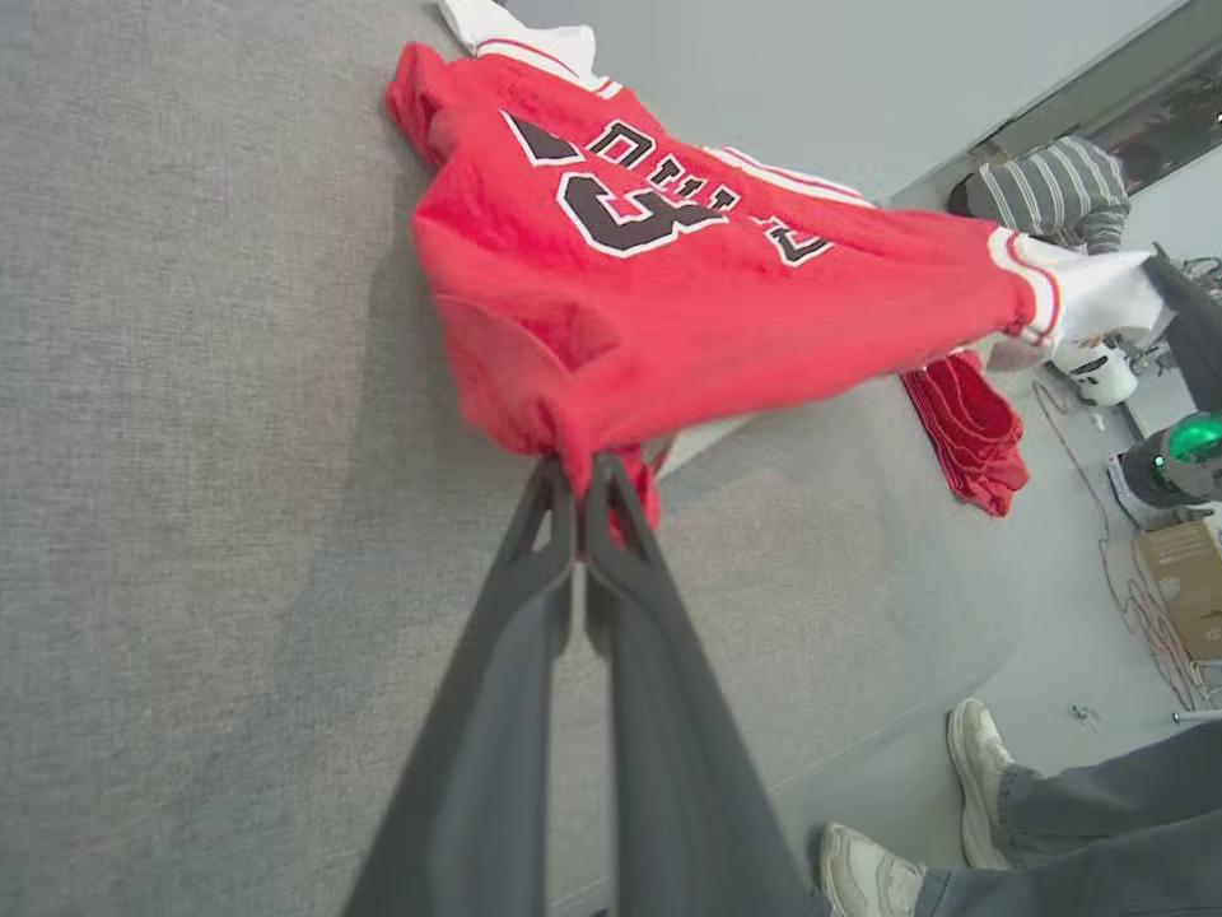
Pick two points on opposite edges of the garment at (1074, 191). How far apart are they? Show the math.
Physical span ≈ 52.3 cm
Opposite edges: (987, 165), (1129, 208)
Span in pixels = √((1129 - 987)² + (208 - 165)²) = 148 px
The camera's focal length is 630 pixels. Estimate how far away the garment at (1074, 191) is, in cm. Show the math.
Depth = focal length × physical span / span in pixels = 630 × 52.3 / 148 = 222.6 cm
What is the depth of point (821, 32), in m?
0.80
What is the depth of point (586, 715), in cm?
23.0
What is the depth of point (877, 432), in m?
0.47
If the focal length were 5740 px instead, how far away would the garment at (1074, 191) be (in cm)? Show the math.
Depth = focal length × physical span / span in pixels = 5740 × 52.3 / 148 = 2028.4 cm
